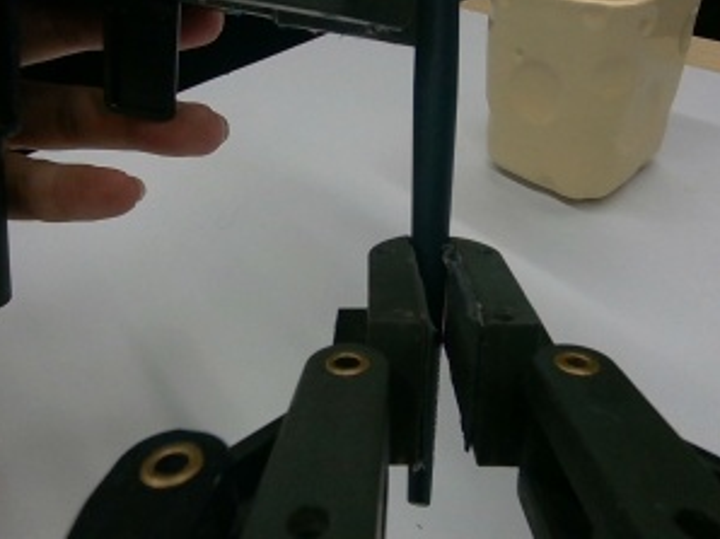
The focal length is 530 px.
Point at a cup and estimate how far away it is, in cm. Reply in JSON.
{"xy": [593, 15], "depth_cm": 21.8}
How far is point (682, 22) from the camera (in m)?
0.242
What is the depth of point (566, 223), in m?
0.279
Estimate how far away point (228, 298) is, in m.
0.268
